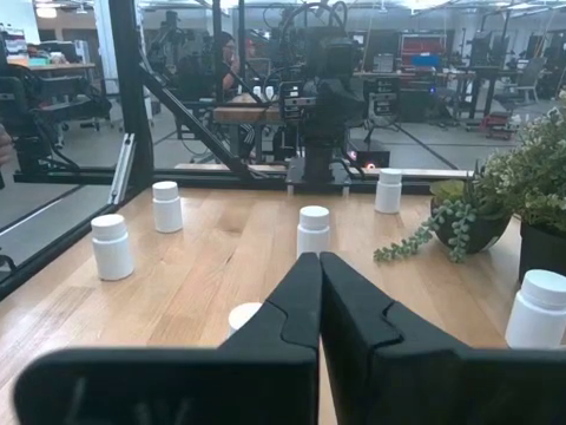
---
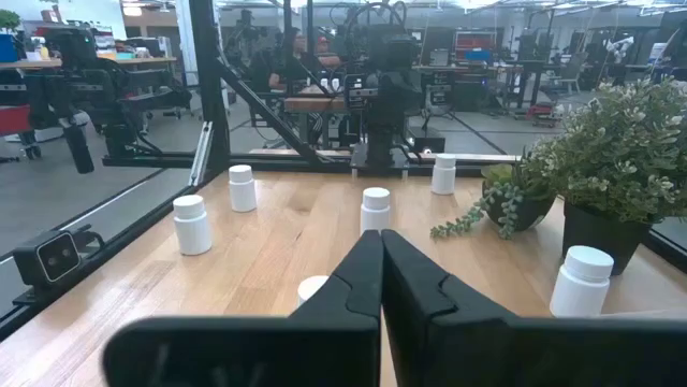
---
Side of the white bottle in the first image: right.
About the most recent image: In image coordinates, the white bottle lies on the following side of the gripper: right.
